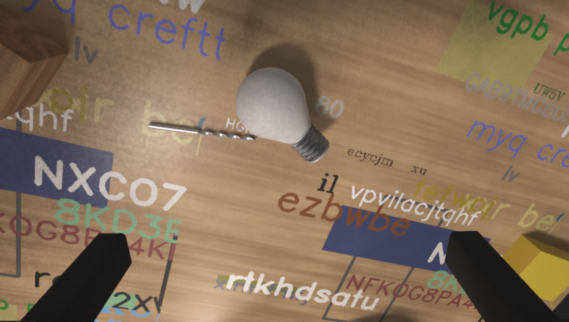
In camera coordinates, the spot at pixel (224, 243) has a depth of 9 in.
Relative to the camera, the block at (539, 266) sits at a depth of 9 in.
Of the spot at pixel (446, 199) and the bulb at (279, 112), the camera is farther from the spot at pixel (446, 199).
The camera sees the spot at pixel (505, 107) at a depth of 8 in.
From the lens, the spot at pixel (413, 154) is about 8 in away.
